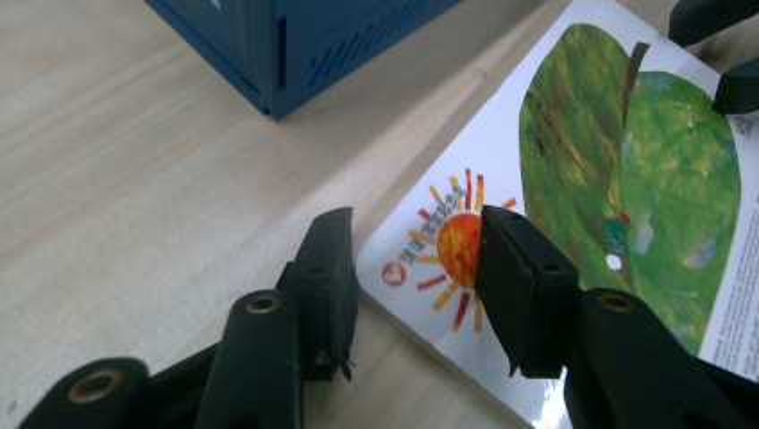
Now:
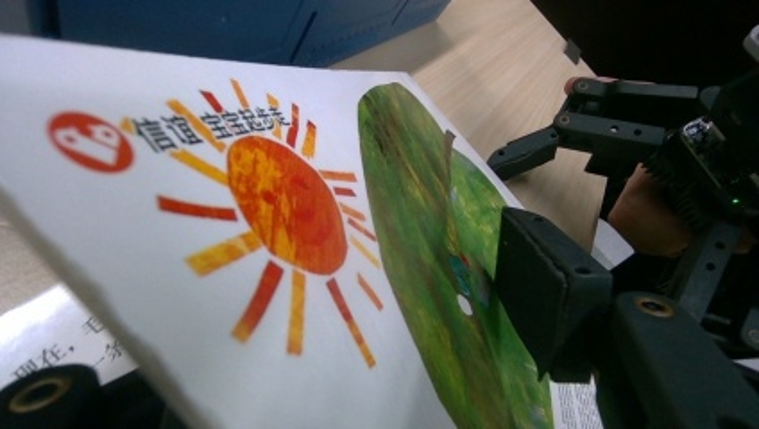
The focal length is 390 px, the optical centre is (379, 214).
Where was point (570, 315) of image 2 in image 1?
on the gripper
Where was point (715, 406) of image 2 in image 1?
on the gripper
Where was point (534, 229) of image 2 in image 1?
on the gripper
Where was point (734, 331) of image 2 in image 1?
out of view
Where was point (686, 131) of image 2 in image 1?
out of view
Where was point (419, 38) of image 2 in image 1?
out of view
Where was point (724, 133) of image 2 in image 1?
out of view
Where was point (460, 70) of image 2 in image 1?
out of view
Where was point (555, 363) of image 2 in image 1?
on the gripper
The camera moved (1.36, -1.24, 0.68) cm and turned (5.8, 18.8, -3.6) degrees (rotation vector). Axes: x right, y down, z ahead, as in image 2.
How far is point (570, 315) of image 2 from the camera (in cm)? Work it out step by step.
In image 1: it moves with the camera, so can't triangulate
Depth ~ 7.2 cm
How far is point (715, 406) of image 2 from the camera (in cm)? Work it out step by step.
In image 1: it moves with the camera, so can't triangulate
Depth ~ 4.5 cm
